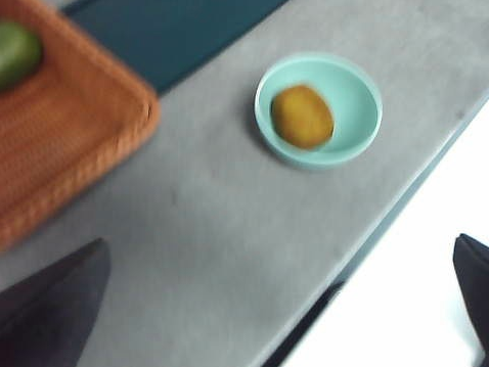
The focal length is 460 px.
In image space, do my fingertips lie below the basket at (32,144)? yes
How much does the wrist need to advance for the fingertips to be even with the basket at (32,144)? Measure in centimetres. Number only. 29.8
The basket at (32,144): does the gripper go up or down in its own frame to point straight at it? down
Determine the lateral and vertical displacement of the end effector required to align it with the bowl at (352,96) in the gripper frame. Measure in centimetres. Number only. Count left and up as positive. -6.9, -5.5
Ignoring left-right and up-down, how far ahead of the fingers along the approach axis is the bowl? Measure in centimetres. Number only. 35.1
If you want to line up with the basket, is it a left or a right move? left
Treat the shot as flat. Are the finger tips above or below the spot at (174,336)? above
